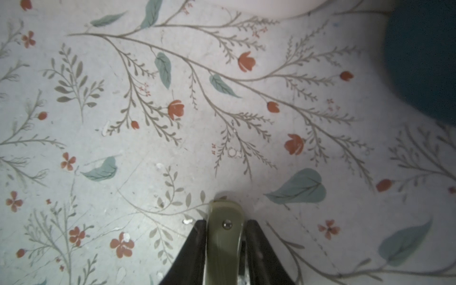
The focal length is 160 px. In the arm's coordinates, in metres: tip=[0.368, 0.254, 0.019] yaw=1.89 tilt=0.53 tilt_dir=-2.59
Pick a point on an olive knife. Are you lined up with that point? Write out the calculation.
Olive knife: pixel (225, 215)
Spot straight below the gripper: (226, 230)
Error right in the picture ≈ 0.000 m
Error up in the picture ≈ 0.010 m
Picture right, in the arm's axes = (cos(yaw), sin(yaw)) = (cos(1.89), sin(1.89)) = (-0.314, 0.949)
Picture up, in the arm's axes = (-sin(yaw), cos(yaw)) = (-0.949, -0.314)
Move = error right × picture right + error up × picture up = 0.000 × (-0.314, 0.949) + 0.010 × (-0.949, -0.314) = (-0.009, -0.003) m
New position = tip + move = (0.368, 0.254) + (-0.009, -0.003) = (0.359, 0.251) m
Length of the move = √((-0.009)² + (-0.003)²) = 0.009 m
Lined up (within 0.02 m)? 0.009 < 0.02, so yes
